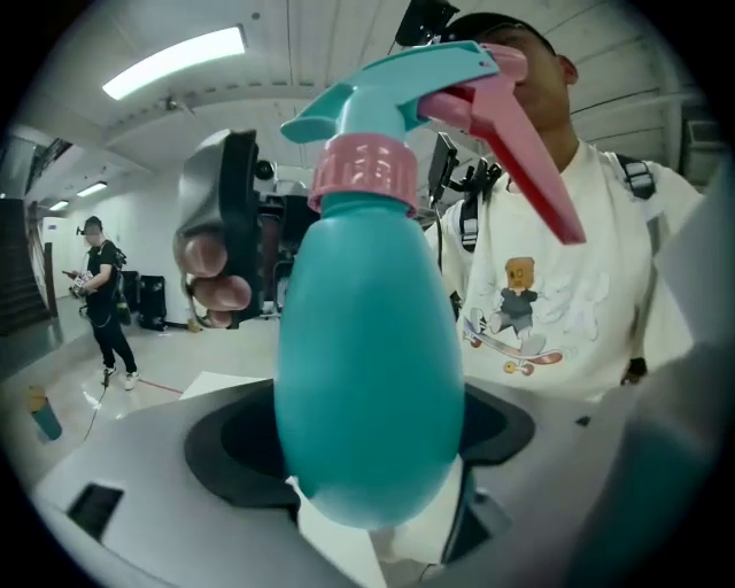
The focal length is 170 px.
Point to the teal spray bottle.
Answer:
(368, 380)

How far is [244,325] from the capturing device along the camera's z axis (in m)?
2.88
